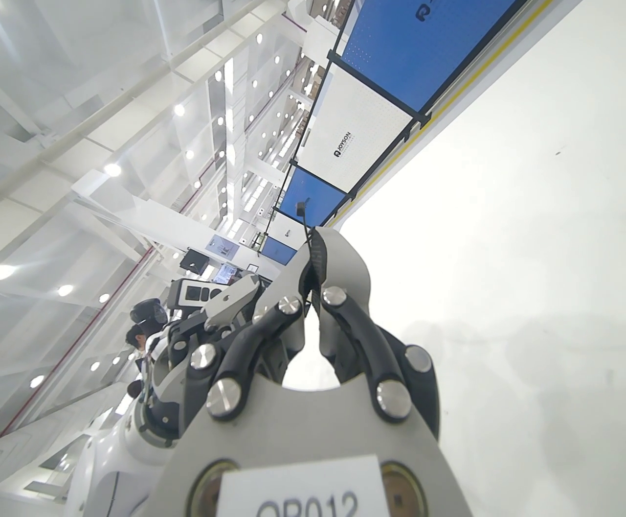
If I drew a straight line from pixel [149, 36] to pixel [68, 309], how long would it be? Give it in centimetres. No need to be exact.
The distance is about 524 cm.
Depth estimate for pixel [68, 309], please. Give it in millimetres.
That's 4240 mm.
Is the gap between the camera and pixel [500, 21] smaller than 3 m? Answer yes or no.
Yes.
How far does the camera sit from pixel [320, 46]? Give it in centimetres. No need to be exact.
Looks like 565 cm.
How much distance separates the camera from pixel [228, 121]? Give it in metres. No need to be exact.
Its depth is about 5.38 m.
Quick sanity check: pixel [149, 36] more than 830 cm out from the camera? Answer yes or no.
No.
